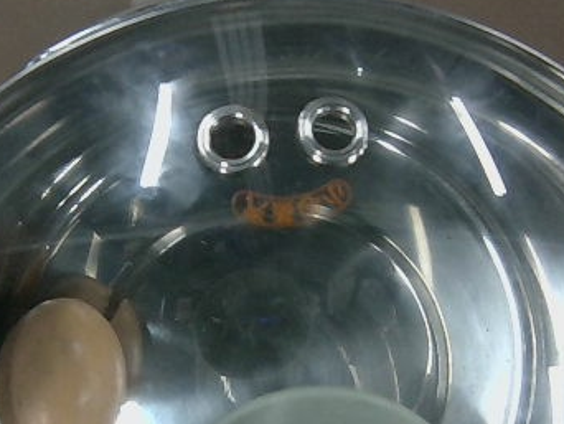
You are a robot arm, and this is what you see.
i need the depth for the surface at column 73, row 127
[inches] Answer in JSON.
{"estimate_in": 8.5}

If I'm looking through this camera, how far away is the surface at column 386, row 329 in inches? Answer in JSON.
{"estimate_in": 11.4}

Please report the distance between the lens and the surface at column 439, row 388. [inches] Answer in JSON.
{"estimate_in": 11.4}

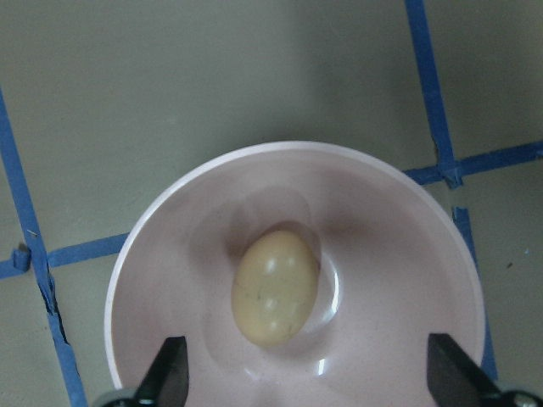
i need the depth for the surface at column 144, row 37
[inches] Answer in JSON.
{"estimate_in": 8.4}

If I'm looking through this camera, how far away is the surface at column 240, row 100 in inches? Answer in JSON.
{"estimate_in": 8.5}

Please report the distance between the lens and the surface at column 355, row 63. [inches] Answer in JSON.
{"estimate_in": 8.4}

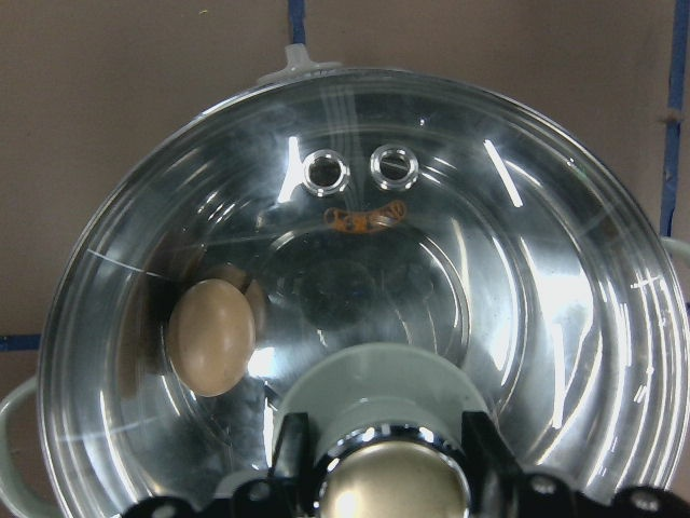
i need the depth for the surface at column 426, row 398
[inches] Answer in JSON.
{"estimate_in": 6.1}

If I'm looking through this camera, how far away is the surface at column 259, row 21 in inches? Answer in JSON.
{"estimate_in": 11.5}

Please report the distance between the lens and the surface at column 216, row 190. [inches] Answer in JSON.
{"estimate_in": 8.7}

